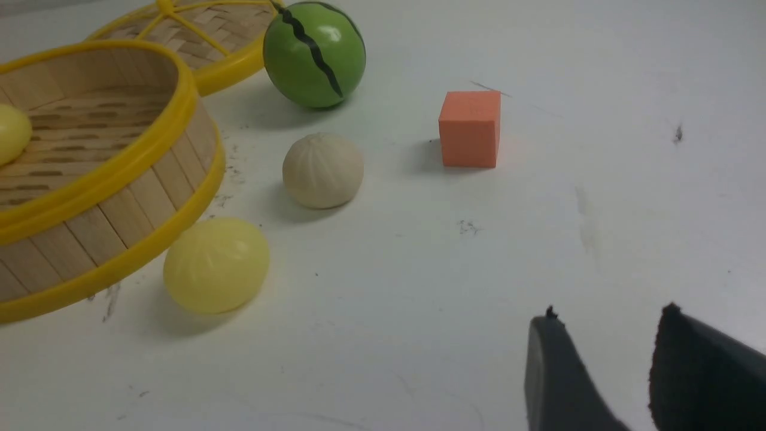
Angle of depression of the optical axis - 42°
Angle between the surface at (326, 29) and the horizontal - 44°
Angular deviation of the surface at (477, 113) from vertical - 87°
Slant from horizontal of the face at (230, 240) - 24°
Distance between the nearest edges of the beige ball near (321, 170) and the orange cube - 0.050 m
